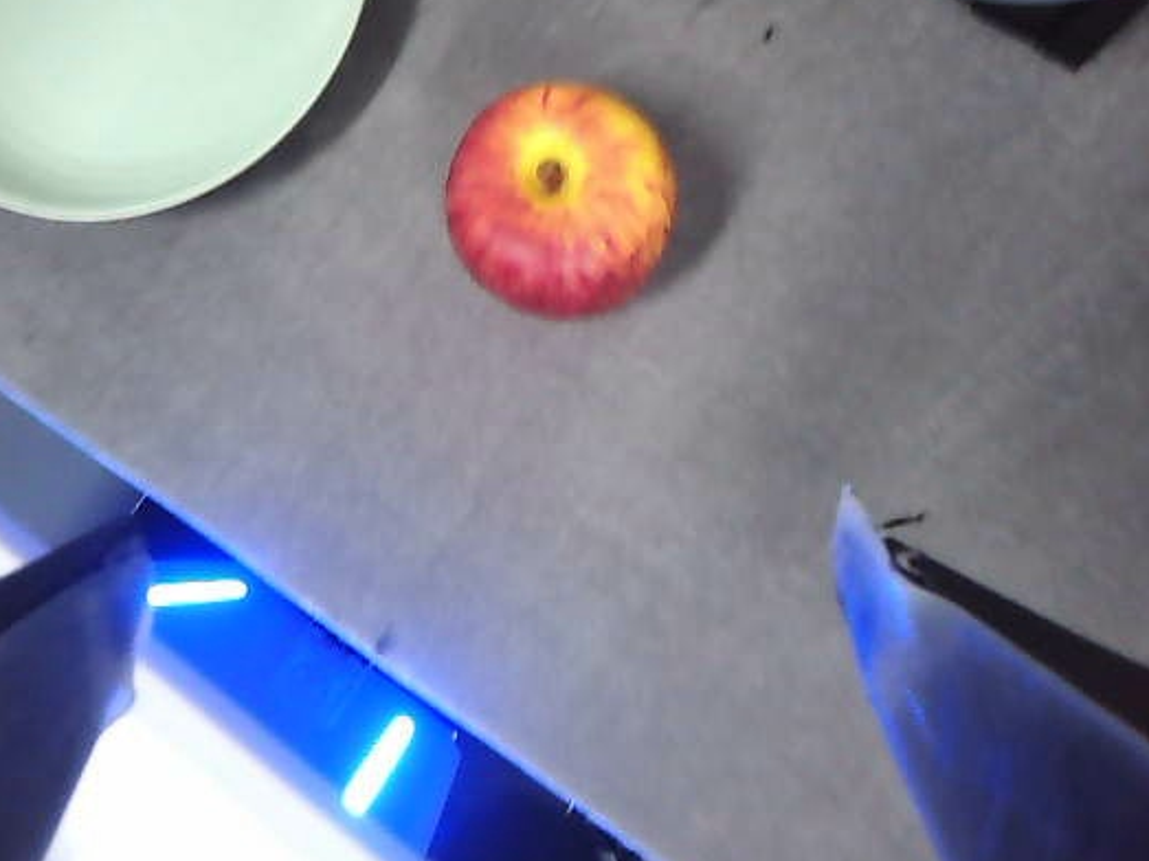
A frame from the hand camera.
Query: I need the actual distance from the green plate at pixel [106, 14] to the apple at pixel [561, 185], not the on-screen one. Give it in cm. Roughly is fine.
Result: 21 centimetres
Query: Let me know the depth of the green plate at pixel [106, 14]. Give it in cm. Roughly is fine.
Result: 38 centimetres
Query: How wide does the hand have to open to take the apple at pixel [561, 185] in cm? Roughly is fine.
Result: 7 centimetres
